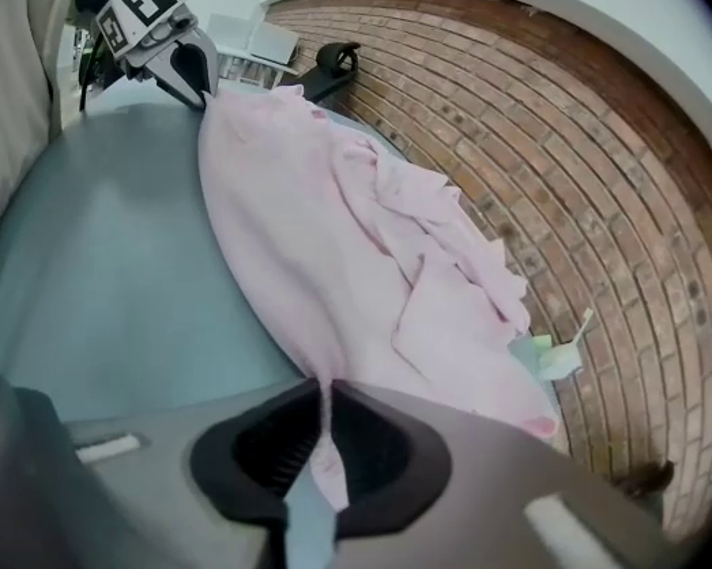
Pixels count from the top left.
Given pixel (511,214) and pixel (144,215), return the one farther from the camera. Pixel (511,214)
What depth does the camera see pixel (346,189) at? Approximately 215 mm
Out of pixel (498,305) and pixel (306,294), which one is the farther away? Pixel (498,305)
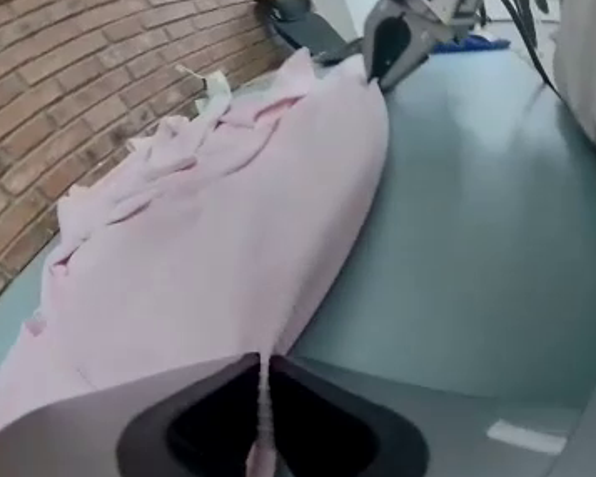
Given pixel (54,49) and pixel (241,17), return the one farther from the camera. Pixel (241,17)
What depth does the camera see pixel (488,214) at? Approximately 142 mm
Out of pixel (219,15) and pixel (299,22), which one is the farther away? Pixel (299,22)
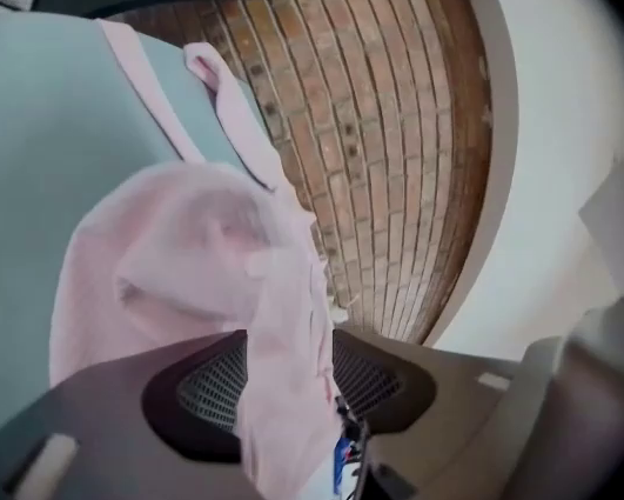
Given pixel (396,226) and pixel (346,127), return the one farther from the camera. Pixel (396,226)
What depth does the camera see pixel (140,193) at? Approximately 73 mm
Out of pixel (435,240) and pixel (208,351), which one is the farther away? Pixel (435,240)
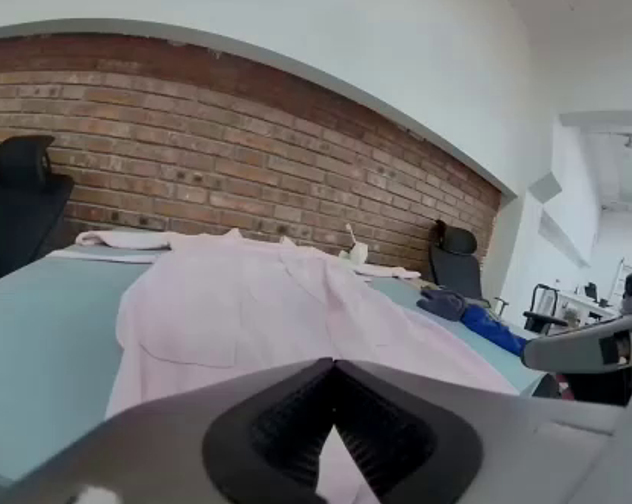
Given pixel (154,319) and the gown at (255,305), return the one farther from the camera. The gown at (255,305)
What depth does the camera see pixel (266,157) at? Approximately 807 mm
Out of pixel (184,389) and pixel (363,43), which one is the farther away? Pixel (363,43)
